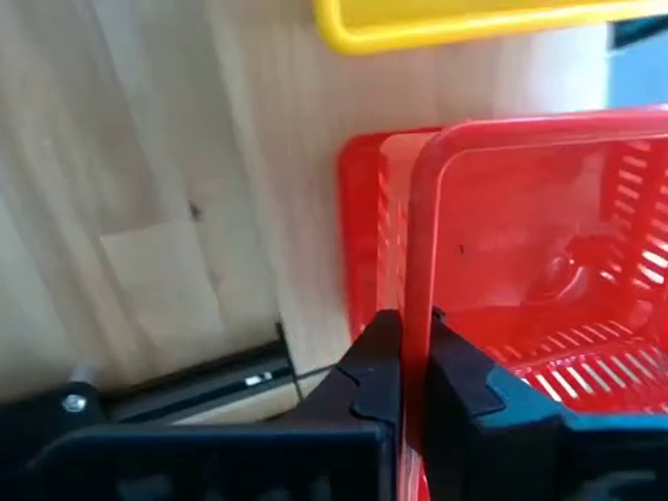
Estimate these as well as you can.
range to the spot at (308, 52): 19.6cm
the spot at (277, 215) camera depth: 21.6cm
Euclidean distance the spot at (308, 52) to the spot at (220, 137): 7.0cm
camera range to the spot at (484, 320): 20.8cm
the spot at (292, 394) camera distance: 28.1cm
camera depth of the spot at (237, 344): 28.4cm
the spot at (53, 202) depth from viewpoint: 22.8cm
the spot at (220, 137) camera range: 24.0cm
